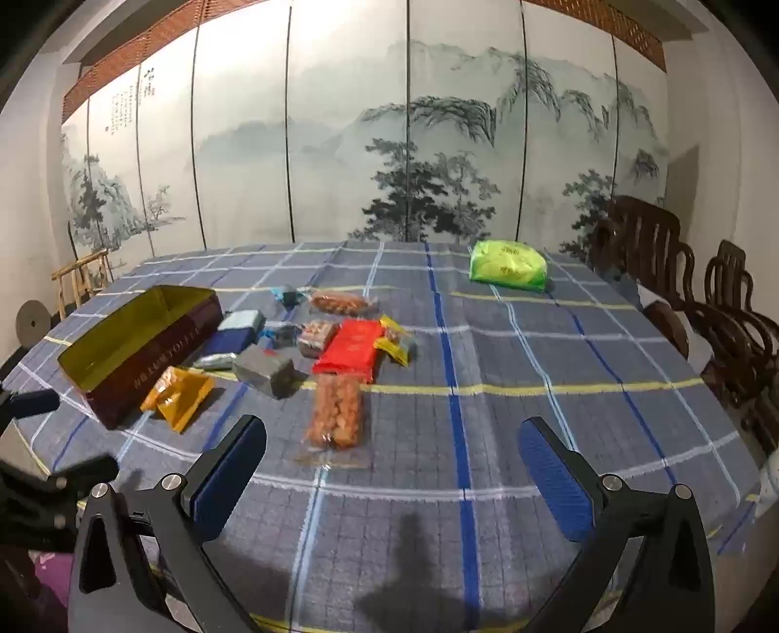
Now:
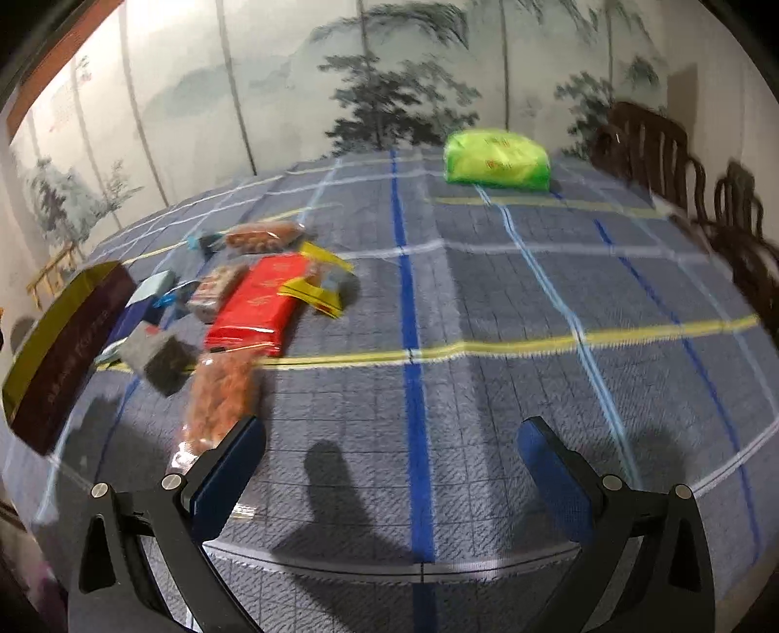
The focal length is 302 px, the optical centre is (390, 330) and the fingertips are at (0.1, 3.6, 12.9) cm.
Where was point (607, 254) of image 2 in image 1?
[578, 339]
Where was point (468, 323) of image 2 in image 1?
[484, 375]
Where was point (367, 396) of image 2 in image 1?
[429, 408]
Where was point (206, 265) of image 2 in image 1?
[291, 314]
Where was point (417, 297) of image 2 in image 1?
[454, 359]
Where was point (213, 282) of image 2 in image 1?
[315, 329]
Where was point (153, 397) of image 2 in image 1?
[264, 399]
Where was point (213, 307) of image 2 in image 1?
[320, 347]
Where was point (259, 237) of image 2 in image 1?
[339, 303]
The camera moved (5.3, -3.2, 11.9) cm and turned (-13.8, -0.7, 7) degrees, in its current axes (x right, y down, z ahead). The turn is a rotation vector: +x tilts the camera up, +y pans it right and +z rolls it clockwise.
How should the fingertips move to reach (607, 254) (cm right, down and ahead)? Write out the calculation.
Match in image 1: (578, 339)
Lens distortion: too large to triangulate
Depth by eye ≈ 21.6 cm
Right of the camera ≈ 19.8 cm
Down from the camera ≈ -6.9 cm
From the fingertips = (right, down, depth) - fingertips = (19.8, -6.9, 21.6) - (0.1, 3.6, 12.9) = (19.7, -10.5, 8.7) cm
Between the fingers? no
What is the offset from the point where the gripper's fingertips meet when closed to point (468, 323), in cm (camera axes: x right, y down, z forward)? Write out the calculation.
Match in image 1: (484, 375)
Lens distortion: too large to triangulate
Depth by eye ≈ 17.5 cm
Right of the camera = (x - centre x) * depth / focal length = (468 - 390) * 17.5 / 302 = 4.5 cm
Down from the camera = (y - centre y) * depth / focal length = (323 - 330) * 17.5 / 302 = -0.4 cm
From the fingertips = (right, down, depth) - fingertips = (4.5, -0.4, 17.5) - (0.1, 3.6, 12.9) = (4.4, -4.0, 4.6) cm
Between the fingers? no
